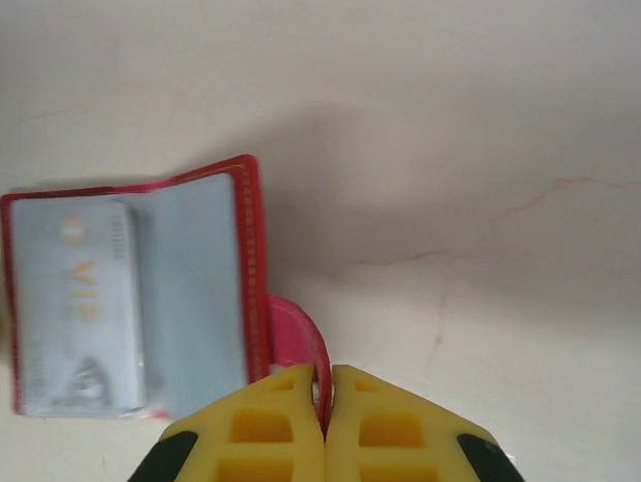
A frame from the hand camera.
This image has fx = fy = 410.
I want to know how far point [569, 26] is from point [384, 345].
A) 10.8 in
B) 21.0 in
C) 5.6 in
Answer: C) 5.6 in
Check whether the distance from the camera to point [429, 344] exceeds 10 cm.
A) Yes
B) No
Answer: A) Yes
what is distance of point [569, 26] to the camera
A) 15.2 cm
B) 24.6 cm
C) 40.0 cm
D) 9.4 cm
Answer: A) 15.2 cm
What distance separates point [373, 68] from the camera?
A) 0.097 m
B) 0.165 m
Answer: B) 0.165 m
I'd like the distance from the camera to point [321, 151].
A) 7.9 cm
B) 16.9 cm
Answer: B) 16.9 cm
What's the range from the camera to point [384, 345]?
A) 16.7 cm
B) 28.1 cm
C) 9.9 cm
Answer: A) 16.7 cm
